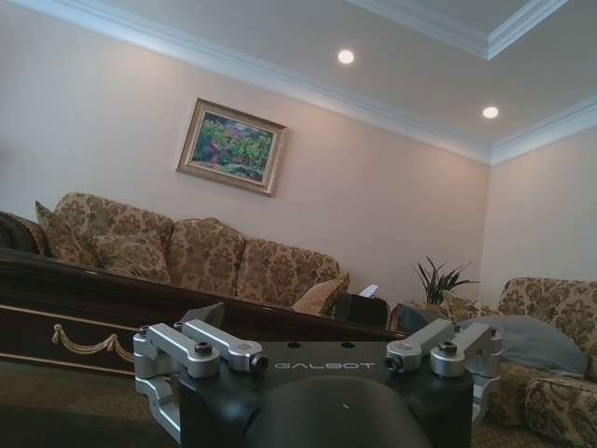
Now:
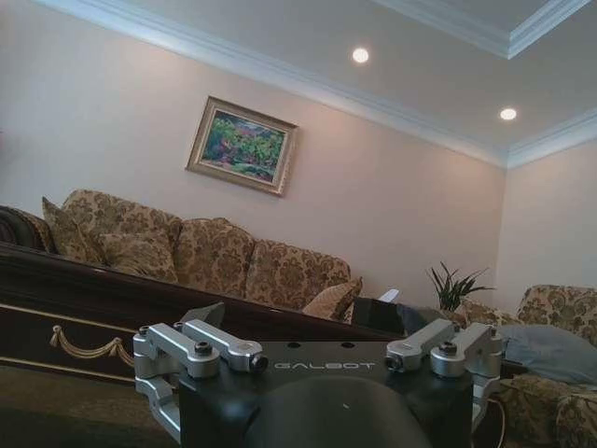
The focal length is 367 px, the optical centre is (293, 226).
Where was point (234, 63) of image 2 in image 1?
[222, 66]
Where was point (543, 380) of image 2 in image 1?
[515, 366]
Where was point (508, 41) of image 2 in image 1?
[488, 43]
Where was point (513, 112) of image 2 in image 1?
[495, 110]
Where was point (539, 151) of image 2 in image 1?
[521, 148]
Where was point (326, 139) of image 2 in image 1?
[314, 139]
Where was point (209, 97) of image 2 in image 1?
[198, 99]
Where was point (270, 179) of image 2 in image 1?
[259, 179]
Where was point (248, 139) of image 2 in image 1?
[237, 140]
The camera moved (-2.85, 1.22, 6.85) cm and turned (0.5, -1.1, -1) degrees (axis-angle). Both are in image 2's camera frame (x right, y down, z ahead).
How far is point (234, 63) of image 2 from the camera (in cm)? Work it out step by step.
Same point in image 1: (222, 66)
Lens distortion: small
Corrected for the turn = (222, 66) rotated by (-0.5, 1.1, 1) degrees = (232, 69)
Shift in y = 69 - 63 = 6 px, too small to triangulate
Depth by eye ≈ 307.8 cm
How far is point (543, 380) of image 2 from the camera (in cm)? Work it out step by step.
Same point in image 1: (515, 366)
Lens distortion: small
Corrected for the turn = (515, 366) rotated by (-0.5, 1.1, 1) degrees = (523, 375)
Shift in x = 523 - 543 = -20 px
Pixels from centre = 523 - 293 = 230 px
Depth = (focal length · move right - pixels from centre · move ahead) / shift = (367 · (-2.85) - 230 · 6.85) / (-20) = (-1045.95 - 1575.5) / (-20) = -2621.45 / (-20) = 131.1 cm
